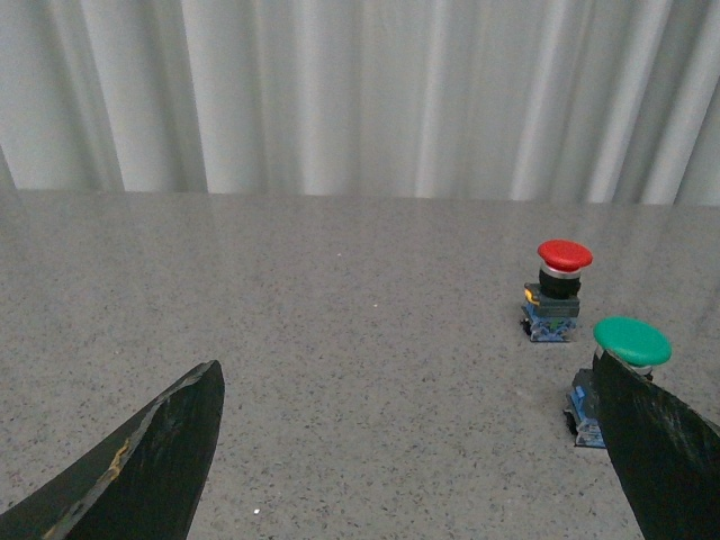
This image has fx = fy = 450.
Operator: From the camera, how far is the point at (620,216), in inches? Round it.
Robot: Roughly 24 inches
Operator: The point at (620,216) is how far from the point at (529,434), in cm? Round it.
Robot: Roughly 45 centimetres
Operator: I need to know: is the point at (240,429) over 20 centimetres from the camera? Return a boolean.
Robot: True
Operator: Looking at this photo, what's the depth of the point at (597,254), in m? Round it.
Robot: Roughly 0.50 metres
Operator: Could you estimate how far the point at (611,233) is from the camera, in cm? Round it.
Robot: Roughly 55 centimetres
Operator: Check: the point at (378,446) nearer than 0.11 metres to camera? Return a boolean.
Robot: False
